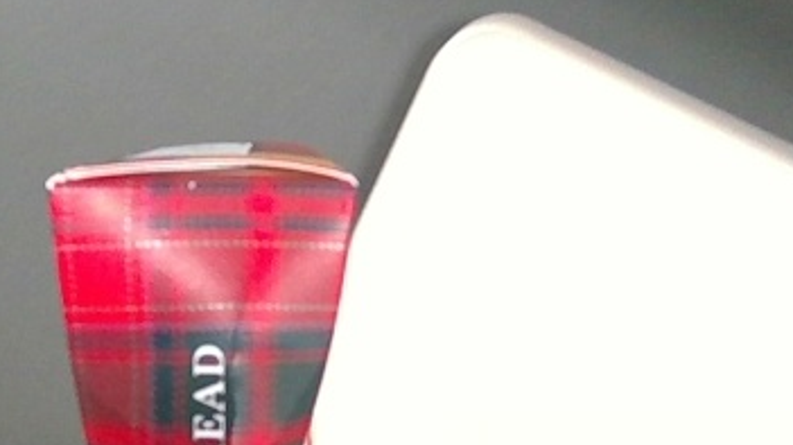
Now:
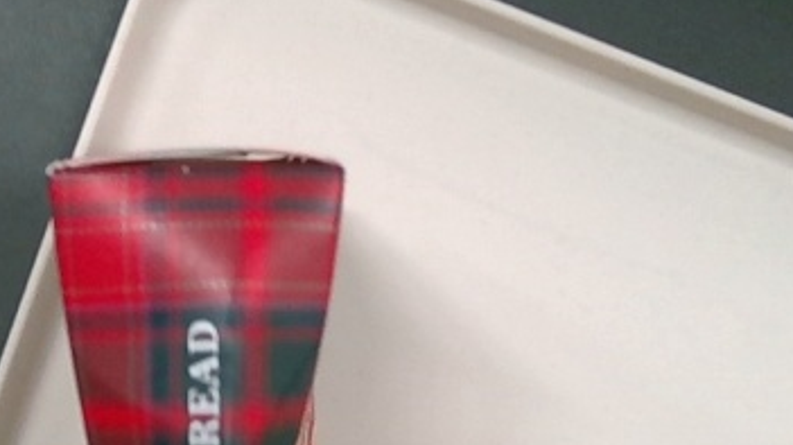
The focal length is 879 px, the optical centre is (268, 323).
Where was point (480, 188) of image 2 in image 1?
[591, 159]
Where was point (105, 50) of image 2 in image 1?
[411, 79]
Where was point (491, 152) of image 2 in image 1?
[599, 141]
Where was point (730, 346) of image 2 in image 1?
[703, 243]
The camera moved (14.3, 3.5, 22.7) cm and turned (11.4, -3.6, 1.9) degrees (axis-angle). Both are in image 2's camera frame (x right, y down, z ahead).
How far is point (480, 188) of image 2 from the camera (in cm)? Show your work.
Same point in image 1: (591, 159)
Lens distortion: small
With the camera's turn undone = (591, 159) rotated by (-11.4, 3.6, -1.9) degrees = (646, 322)
Parallax in x = 646 − 480 = 166 px
Pixels from centre = 646 − 268 = 378 px
Depth = (focal length × move right − pixels from centre × move ahead) ÷ parallax = (879 × 14.3 − 378 × 22.7) ÷ 166 = (12569.7 − 8580.6) ÷ 166 = 3989.1 ÷ 166 = 24.0 cm
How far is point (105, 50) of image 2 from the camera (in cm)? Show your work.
Same point in image 1: (411, 79)
Lens distortion: small
With the camera's turn undone = (411, 79) rotated by (-11.4, 3.6, -1.9) degrees = (457, 253)
Parallax in x = 457 − 105 = 352 px
Pixels from centre = 457 − 268 = 189 px
Depth = (focal length × move right − pixels from centre × move ahead) ÷ parallax = (879 × 14.3 − 189 × 22.7) ÷ 352 = (12569.7 − 4290.3) ÷ 352 = 8279.4 ÷ 352 = 23.5 cm
